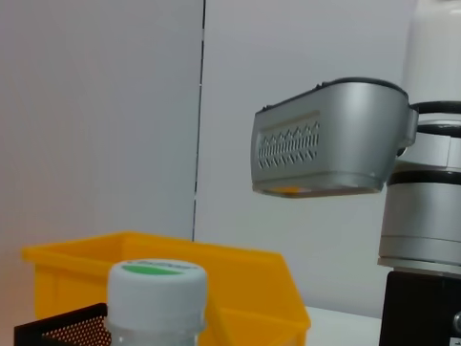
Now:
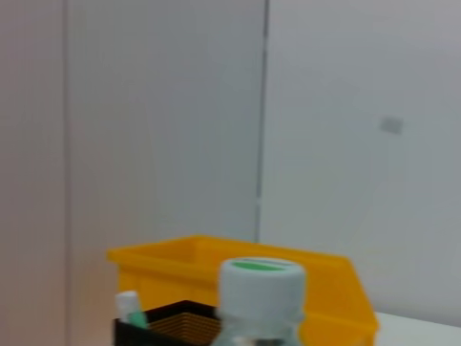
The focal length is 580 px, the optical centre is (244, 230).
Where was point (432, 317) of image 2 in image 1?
[366, 312]
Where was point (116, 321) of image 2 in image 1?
[16, 330]
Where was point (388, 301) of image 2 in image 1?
[323, 296]
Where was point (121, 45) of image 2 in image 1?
[38, 29]
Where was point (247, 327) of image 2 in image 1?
[139, 340]
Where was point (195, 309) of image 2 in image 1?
hidden
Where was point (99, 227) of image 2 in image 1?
[15, 224]
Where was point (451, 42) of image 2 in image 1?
[383, 37]
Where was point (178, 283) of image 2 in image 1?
[97, 283]
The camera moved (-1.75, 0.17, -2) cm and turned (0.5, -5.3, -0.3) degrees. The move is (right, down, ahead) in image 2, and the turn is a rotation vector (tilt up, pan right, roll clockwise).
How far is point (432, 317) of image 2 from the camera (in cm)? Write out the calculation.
Match in image 1: (366, 312)
Lens distortion: small
Without the rotation = (366, 312) rotated by (-0.5, 5.3, 0.3) degrees = (423, 320)
Disparity in x = 423 − 432 = -9 px, too small to triangulate
Estimated depth ≈ 83.2 cm
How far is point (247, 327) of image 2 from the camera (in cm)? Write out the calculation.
Match in image 1: (139, 340)
Lens distortion: small
Without the rotation = (139, 340) rotated by (-0.5, 5.3, 0.3) degrees = (193, 343)
Disparity in x = 193 − 247 = -54 px
Pixels from centre = 193 − 244 = -51 px
Depth = (focal length × move right − pixels from centre × move ahead) / disparity = (580 × (-1.75) − (-51) × (-2)) / (-54) = (-1015 − 102) / (-54) = -1117 / (-54) = 20.7 cm
